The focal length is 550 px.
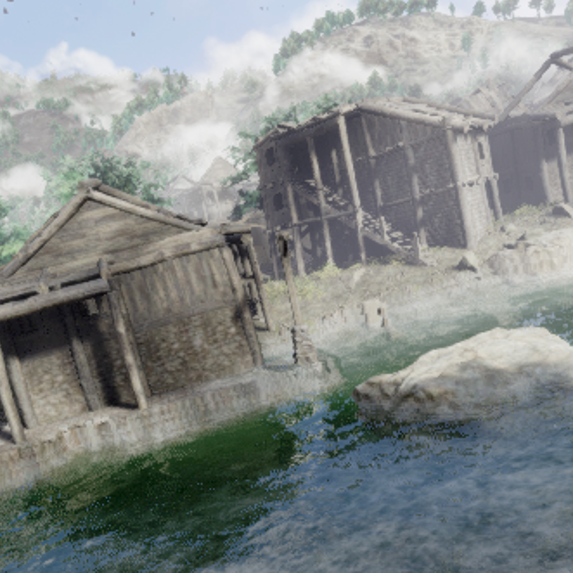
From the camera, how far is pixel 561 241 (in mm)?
28905

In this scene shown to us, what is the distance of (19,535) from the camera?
14271mm

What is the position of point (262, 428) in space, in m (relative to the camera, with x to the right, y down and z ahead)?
(-0.85, 4.85, 18.25)

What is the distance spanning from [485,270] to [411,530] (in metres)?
21.5

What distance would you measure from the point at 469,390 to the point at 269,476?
5.55 metres

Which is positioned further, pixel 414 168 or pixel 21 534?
pixel 414 168

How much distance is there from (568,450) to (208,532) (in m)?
8.05

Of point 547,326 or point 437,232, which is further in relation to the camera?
point 437,232

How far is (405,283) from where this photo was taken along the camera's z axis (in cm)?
3070

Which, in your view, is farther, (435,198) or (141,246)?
(435,198)

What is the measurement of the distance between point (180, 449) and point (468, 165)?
932 inches

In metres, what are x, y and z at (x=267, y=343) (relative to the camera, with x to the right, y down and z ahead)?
(-1.03, 2.96, 27.52)

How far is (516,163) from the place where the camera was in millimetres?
40482

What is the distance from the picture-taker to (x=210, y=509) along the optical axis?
43.3ft

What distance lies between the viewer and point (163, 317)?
73.1 feet

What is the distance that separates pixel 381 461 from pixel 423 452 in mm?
1026

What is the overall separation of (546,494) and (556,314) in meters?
13.3

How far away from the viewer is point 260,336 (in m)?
28.7

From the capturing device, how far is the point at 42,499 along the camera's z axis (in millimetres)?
16600

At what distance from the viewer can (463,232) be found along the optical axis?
32.7 m

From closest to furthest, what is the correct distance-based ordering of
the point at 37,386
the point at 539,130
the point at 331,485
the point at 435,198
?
1. the point at 331,485
2. the point at 37,386
3. the point at 435,198
4. the point at 539,130

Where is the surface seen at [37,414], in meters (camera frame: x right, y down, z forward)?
(-10.13, 5.19, 20.94)

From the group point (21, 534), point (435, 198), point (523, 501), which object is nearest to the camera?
point (523, 501)
